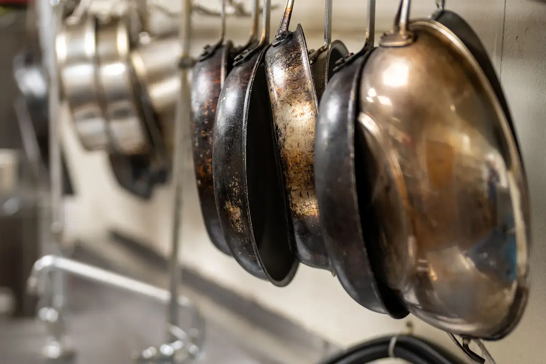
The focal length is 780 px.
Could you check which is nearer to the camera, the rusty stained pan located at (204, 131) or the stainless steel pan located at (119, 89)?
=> the rusty stained pan
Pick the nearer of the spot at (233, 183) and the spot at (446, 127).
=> the spot at (446, 127)
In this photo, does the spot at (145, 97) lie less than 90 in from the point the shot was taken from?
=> yep
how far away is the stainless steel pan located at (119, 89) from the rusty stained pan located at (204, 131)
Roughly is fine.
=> 19 in
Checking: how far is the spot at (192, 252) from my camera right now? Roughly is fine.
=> 60 in
